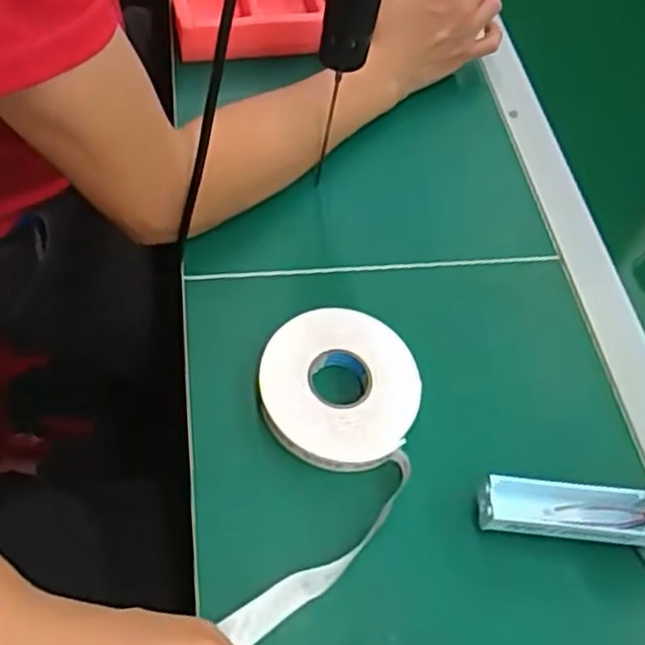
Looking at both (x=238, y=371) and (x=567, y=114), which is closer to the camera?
(x=238, y=371)

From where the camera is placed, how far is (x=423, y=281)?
0.58m

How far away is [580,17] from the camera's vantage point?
5.841ft

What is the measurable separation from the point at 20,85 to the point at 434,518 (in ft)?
1.18

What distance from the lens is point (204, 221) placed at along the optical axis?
1.815 ft

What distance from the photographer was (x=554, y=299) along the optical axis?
58.4 cm

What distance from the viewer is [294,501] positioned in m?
0.47

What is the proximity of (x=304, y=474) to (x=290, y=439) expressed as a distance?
2.3 cm

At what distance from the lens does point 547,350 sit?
22.23 inches

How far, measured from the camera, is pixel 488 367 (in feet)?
1.82

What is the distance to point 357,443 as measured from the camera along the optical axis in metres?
0.48

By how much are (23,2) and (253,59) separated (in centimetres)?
35.6

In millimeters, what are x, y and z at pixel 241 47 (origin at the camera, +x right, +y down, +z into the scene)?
(-76, -259, 667)

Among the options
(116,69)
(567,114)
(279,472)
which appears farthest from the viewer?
(567,114)

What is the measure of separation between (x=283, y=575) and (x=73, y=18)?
337mm

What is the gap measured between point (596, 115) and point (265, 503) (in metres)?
1.91

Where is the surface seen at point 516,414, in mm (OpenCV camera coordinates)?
(134, 62, 542)

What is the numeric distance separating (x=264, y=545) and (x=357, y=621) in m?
0.07

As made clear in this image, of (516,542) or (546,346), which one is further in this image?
(546,346)

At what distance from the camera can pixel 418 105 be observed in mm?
680

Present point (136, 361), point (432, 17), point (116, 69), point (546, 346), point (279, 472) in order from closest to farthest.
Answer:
1. point (116, 69)
2. point (279, 472)
3. point (546, 346)
4. point (432, 17)
5. point (136, 361)

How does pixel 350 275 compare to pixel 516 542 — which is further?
pixel 350 275

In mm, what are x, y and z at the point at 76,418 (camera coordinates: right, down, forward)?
(-341, 131, 1024)
